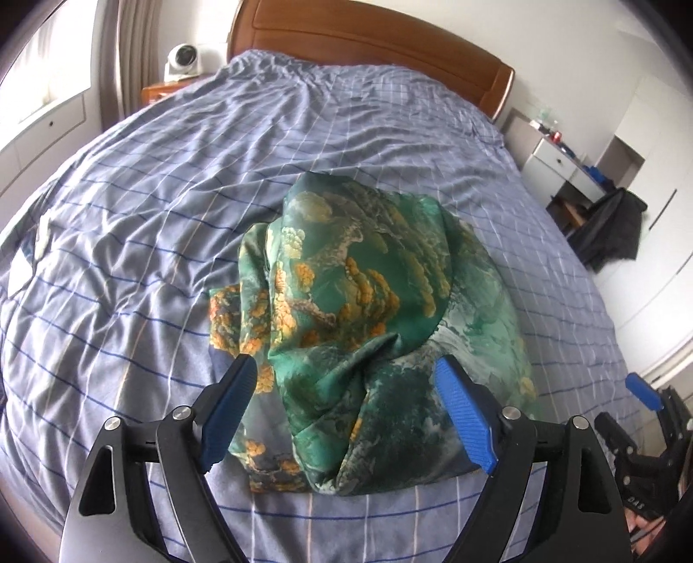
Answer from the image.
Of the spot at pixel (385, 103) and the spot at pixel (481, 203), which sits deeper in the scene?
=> The spot at pixel (385, 103)
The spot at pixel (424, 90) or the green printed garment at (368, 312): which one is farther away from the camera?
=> The spot at pixel (424, 90)
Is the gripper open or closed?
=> The gripper is open.
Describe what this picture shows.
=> A robotic gripper is held over a bed with a grey-blue checked cover, where a crumpled green floral cloth lies in the middle, with a wooden headboard and white furniture in the background.
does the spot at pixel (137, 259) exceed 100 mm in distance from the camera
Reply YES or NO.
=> YES
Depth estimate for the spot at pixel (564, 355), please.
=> About 345 mm
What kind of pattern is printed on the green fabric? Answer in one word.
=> Floral
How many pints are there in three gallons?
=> There are 24 pints in three gallons.
